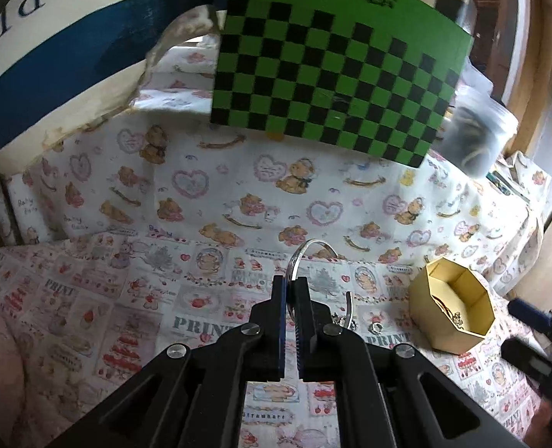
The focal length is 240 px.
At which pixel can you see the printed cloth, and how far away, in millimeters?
(94,311), 158 millimeters

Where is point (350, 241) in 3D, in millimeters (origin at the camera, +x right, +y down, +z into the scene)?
(84, 20, 257)

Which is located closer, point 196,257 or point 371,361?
point 371,361

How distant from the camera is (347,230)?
0.805 ft

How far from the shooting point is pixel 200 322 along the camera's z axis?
0.583ft

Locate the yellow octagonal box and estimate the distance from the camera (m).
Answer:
[451,304], 0.236 m

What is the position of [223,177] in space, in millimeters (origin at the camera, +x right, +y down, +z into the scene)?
(-46, -41, 201)

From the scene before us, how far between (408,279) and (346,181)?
16.2 cm

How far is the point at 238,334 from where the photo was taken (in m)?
0.076

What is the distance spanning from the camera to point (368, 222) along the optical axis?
0.782ft

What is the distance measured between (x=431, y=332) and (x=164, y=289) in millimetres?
271

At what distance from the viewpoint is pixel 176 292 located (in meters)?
0.195

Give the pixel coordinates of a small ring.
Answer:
(375, 326)

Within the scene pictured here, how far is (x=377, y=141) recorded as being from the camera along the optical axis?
158 mm

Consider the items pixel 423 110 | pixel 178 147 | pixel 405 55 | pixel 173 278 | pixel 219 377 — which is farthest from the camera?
pixel 173 278

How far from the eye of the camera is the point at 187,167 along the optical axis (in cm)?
19.4

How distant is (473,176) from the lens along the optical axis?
21.3 cm

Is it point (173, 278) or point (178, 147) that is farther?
point (173, 278)

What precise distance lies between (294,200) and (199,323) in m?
0.139

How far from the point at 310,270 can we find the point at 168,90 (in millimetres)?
257

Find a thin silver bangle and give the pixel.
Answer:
[307, 250]
